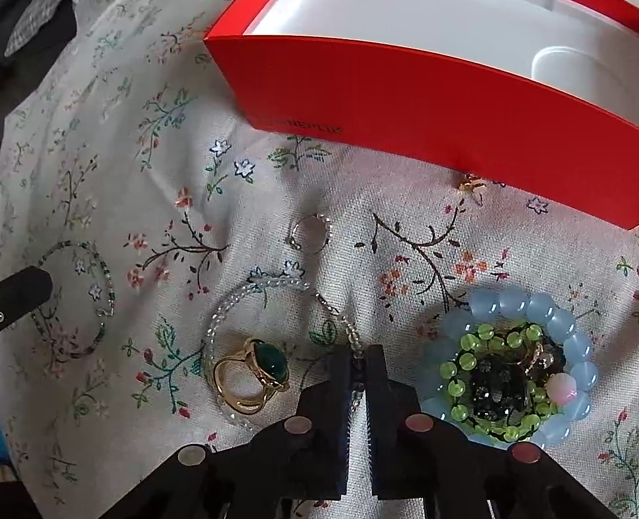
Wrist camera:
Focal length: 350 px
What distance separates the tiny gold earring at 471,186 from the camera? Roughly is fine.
12 cm
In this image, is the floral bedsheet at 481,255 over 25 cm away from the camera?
no
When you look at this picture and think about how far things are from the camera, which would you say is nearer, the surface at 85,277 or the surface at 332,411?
the surface at 332,411
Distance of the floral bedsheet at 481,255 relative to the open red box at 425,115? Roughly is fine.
5 cm
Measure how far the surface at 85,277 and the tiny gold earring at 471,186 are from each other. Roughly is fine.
19 cm
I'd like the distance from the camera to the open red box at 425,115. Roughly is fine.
10 cm
